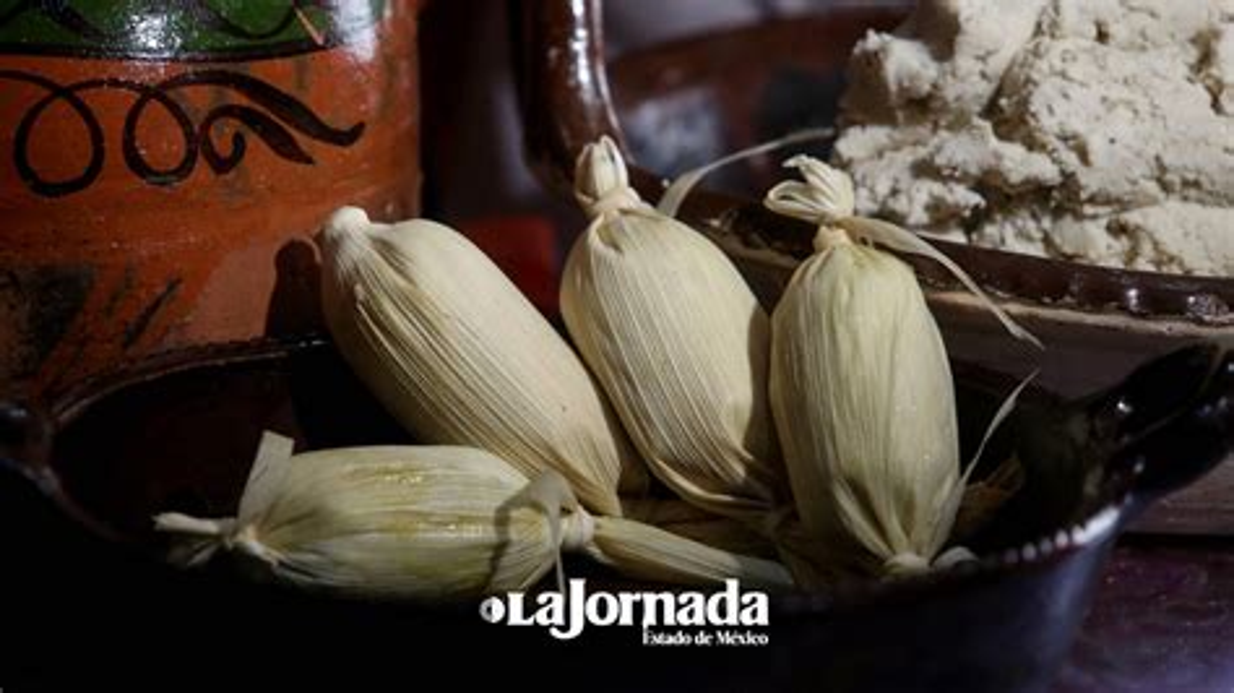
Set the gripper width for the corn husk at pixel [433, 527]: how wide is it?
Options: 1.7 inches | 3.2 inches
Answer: 1.7 inches
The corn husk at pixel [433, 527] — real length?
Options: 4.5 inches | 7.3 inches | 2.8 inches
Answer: 7.3 inches
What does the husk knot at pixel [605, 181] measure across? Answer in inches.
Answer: 0.7 inches.
